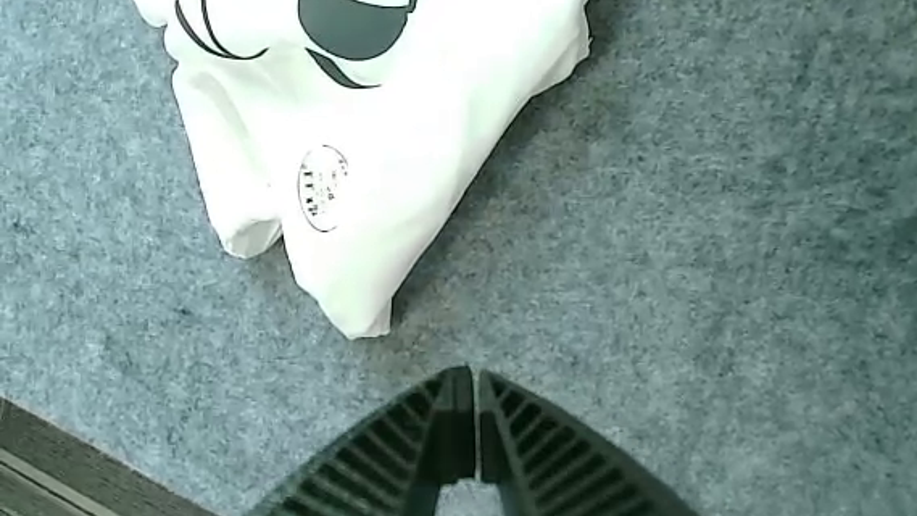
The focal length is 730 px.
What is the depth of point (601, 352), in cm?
22.0
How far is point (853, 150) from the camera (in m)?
0.203
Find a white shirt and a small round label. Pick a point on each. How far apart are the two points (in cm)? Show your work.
White shirt: pixel (363, 26), depth ≈ 21.2 cm
Small round label: pixel (324, 166), depth ≈ 22.0 cm
Offset in the image plane ≈ 4.2 cm
Depth offset = 22.0 − 21.2 = 0.8 cm
Total distance = √(offset in the image plane² + depth offset²) = √(4.2² + 0.8²) = 4.3 cm
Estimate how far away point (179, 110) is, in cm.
25.7
